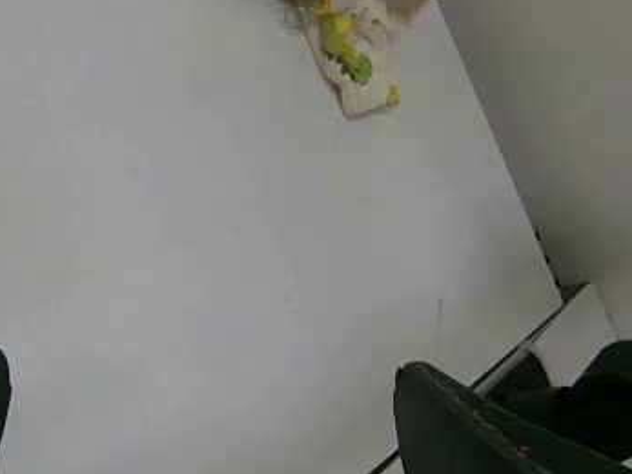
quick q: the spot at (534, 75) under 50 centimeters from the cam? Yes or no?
no
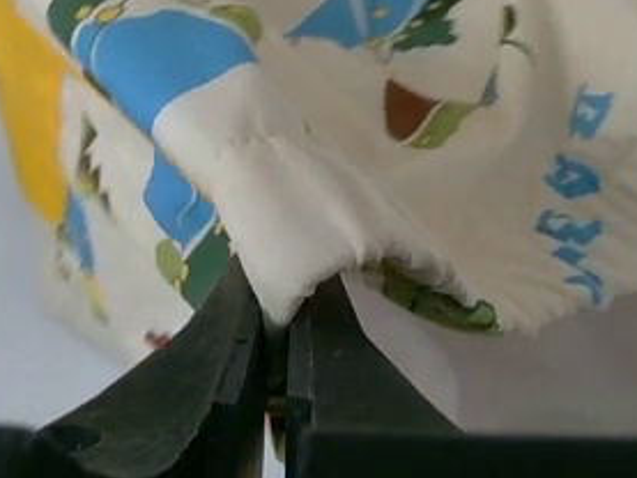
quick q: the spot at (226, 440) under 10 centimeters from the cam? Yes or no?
yes
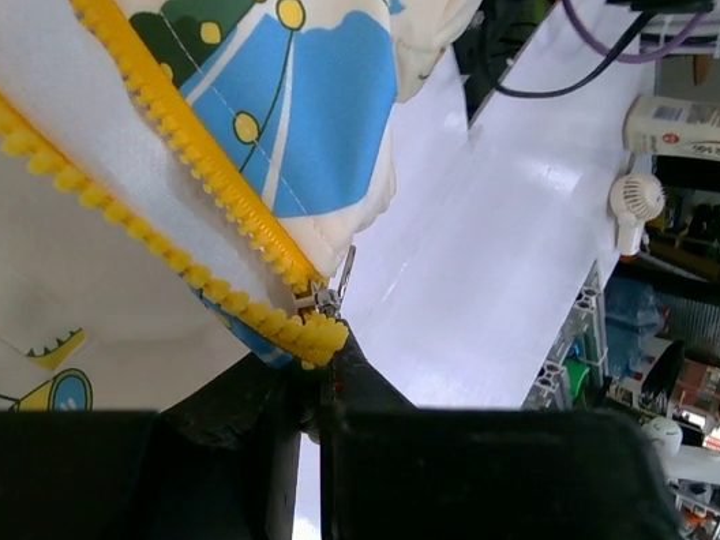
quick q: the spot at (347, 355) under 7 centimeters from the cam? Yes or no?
no
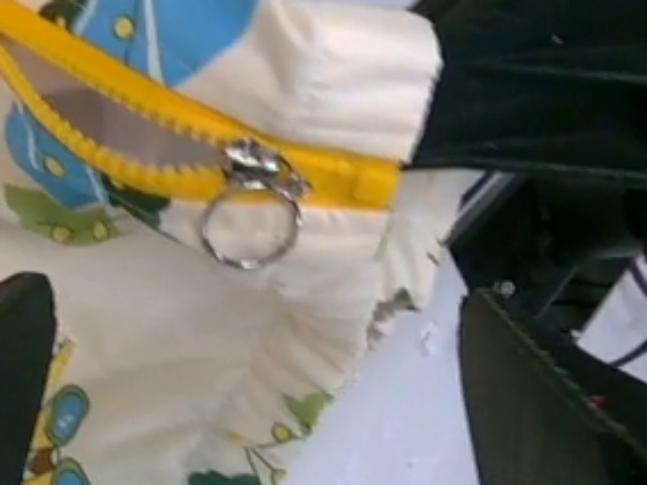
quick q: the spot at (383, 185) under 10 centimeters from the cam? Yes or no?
no
